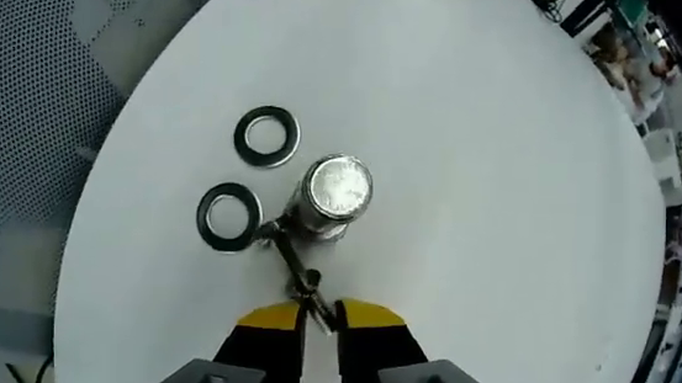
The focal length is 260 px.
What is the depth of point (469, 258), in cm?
13.2
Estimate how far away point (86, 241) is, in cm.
12.6
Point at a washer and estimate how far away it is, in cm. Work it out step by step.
Position in the image: (262, 160)
Endpoints: (233, 137), (299, 137)
Span in pixels = 299 - 233 = 66 px
Physical span ≈ 3.6 cm
Depth = focal length × physical span / span in pixels = 260 × 3.6 / 66 = 14.2 cm
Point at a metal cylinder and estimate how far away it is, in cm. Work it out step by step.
Position in the image: (333, 192)
Endpoints: (305, 174), (354, 219)
Span in pixels = √((354 - 305)² + (219 - 174)²) = 67 px
Physical span ≈ 1.7 cm
Depth = focal length × physical span / span in pixels = 260 × 1.7 / 67 = 6.6 cm
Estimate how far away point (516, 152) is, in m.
0.149
